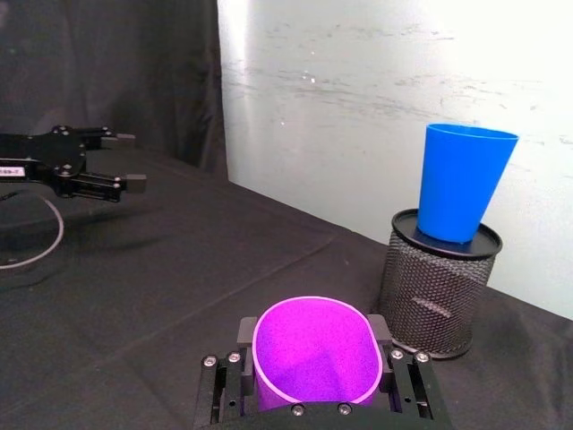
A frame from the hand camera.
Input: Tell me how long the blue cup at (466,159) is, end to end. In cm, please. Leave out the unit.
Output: 9.4
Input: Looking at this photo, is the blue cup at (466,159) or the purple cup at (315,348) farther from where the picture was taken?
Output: blue cup
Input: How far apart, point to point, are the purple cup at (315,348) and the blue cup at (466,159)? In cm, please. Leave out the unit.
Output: 16.6
